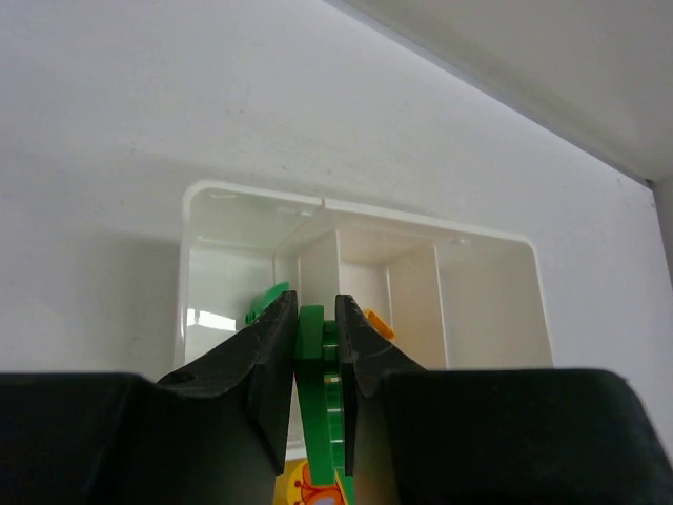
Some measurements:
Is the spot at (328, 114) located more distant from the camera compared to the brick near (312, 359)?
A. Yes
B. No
A
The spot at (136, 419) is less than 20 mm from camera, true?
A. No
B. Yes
A
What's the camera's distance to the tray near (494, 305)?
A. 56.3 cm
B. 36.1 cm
B
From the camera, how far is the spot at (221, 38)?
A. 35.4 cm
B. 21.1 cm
A
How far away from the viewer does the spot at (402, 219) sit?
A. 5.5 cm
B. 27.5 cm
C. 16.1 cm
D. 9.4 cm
B
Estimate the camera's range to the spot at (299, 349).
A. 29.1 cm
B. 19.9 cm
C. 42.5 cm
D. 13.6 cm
D
